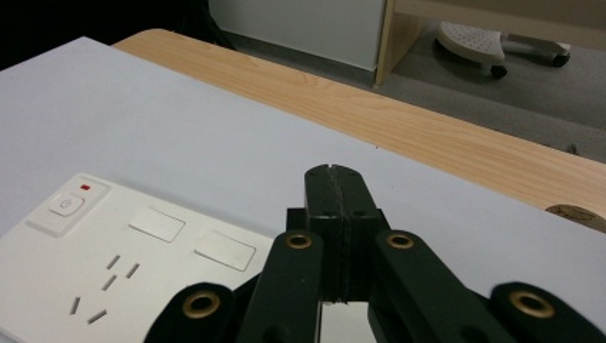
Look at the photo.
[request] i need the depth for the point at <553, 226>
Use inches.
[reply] 7.5 inches.
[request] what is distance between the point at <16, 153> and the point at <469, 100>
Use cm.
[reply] 147.9 centimetres.
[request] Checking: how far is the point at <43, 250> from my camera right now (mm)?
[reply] 163 millimetres.
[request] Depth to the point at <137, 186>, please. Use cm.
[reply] 22.4 centimetres.
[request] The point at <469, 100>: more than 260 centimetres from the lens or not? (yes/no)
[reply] No.
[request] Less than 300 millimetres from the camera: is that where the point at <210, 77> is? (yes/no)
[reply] No.
